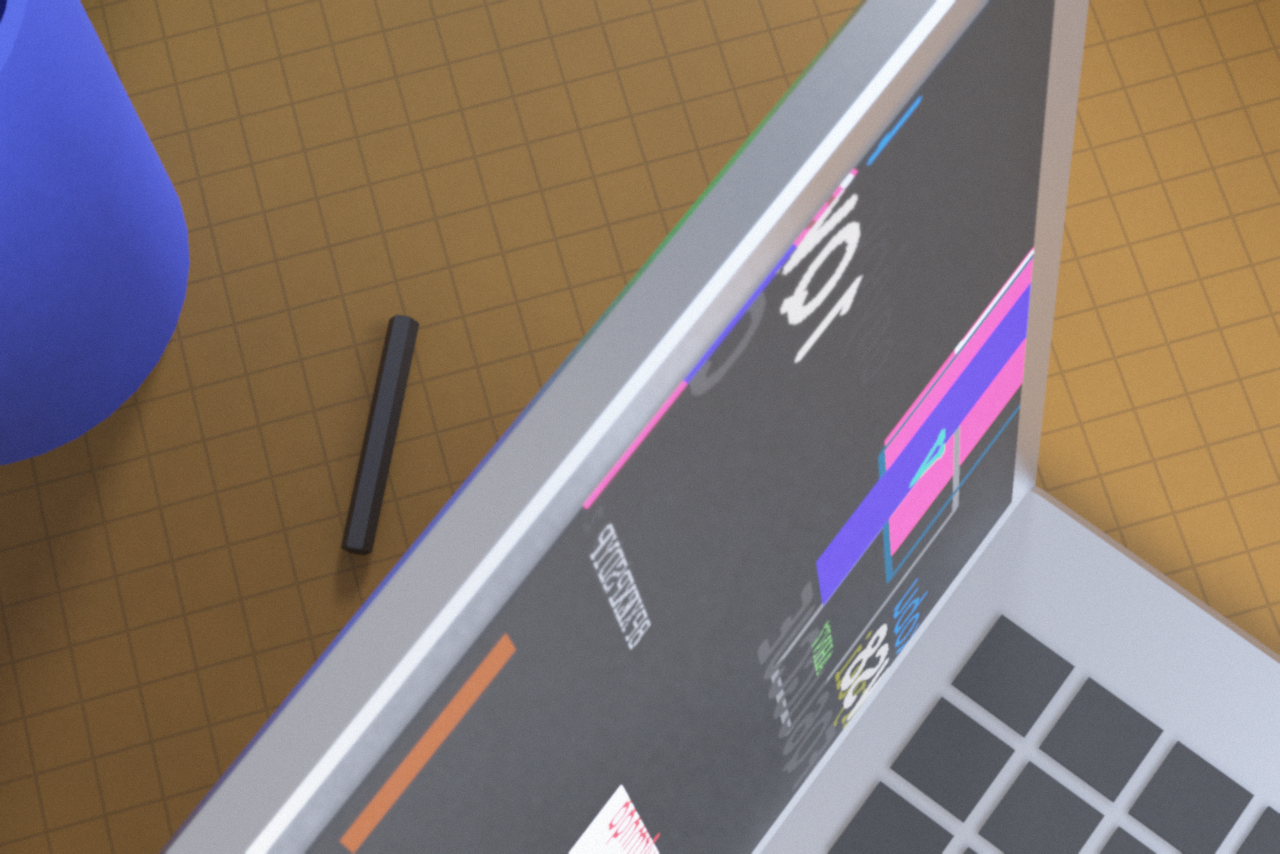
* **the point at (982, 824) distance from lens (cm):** 38.0
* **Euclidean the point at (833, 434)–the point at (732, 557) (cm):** 2.1
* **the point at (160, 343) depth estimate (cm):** 41.8
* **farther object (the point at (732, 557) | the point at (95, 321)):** point at (95, 321)
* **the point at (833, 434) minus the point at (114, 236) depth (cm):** -10.7
